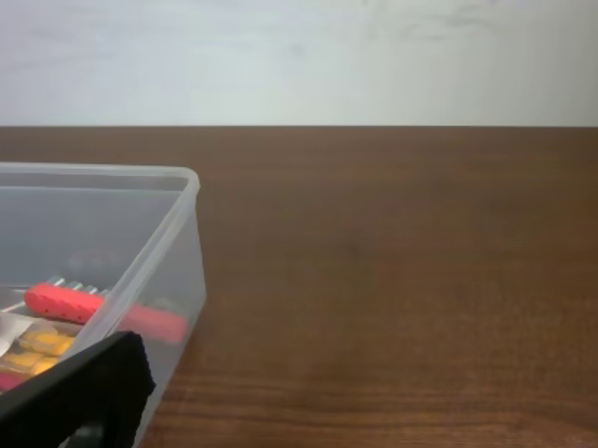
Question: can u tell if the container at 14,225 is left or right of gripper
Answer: Left.

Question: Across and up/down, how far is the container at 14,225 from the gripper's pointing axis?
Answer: Left by 250 mm / down by 94 mm.

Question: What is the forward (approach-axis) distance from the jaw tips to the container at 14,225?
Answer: 213 mm.

